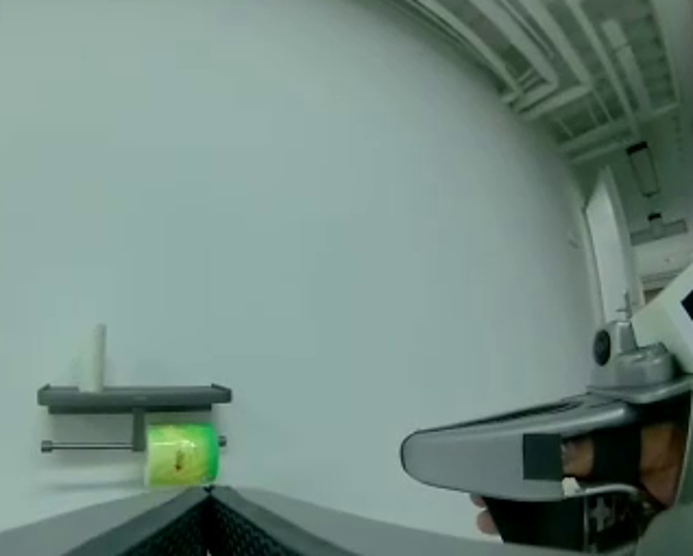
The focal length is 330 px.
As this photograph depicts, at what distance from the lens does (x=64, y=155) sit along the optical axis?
43.5cm

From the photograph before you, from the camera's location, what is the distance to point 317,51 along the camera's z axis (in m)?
0.98

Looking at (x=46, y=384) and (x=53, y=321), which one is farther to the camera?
(x=53, y=321)

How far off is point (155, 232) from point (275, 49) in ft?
2.27

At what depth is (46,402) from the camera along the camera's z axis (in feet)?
0.91

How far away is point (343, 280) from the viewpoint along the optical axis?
79.0cm

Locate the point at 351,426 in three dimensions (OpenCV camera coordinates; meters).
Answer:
(0.027, 0.329, 0.720)

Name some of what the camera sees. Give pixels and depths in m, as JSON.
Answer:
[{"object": "green roll", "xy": [179, 454], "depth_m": 0.369}]

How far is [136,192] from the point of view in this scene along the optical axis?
0.51 m

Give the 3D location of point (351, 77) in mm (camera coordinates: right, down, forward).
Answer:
(54, -649, 1049)

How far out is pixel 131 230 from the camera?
49.3 centimetres

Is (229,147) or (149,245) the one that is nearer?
(149,245)

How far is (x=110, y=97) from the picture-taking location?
51.8cm

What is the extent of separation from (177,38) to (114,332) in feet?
2.43

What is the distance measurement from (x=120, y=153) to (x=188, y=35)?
42.3 centimetres

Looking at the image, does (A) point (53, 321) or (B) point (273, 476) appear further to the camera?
(B) point (273, 476)

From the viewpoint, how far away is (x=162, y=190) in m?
0.55

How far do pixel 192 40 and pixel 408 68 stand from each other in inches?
36.86
